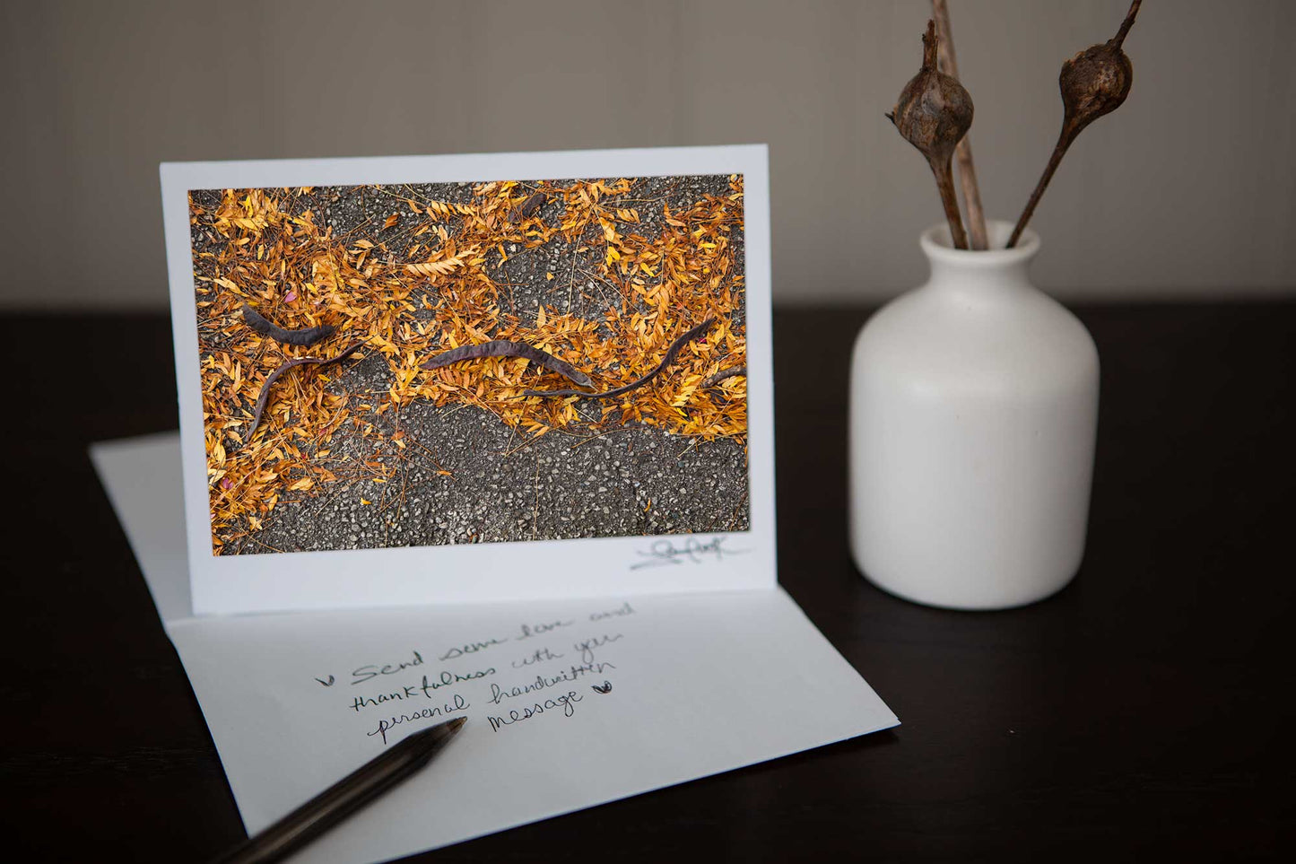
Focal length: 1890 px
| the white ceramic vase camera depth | 46.3 cm |
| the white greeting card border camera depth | 49.3 cm |
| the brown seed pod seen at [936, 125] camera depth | 43.8 cm |
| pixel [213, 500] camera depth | 48.5 cm |
